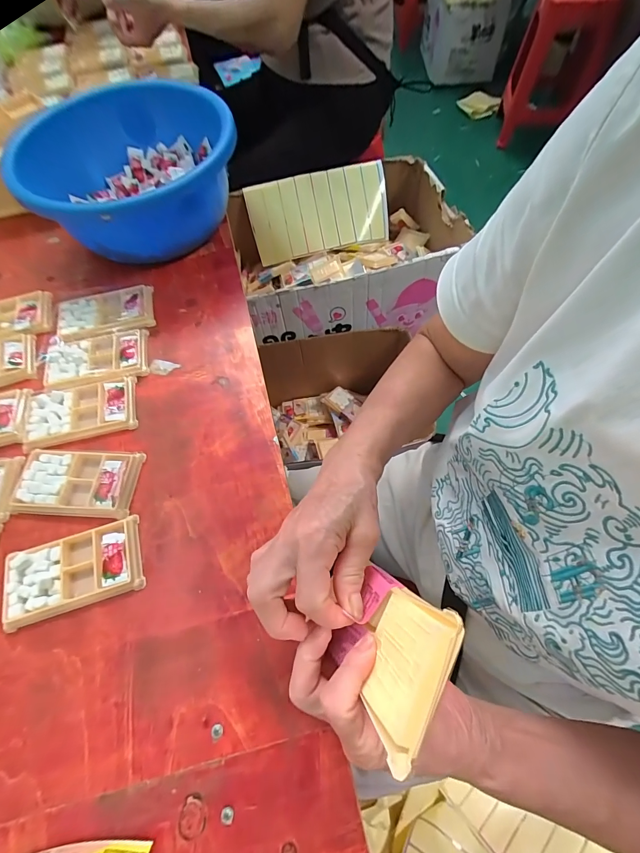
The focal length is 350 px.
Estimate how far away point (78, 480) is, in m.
0.394
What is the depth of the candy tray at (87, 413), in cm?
43.9
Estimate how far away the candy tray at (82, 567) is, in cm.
36.0
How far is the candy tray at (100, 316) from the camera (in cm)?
50.6
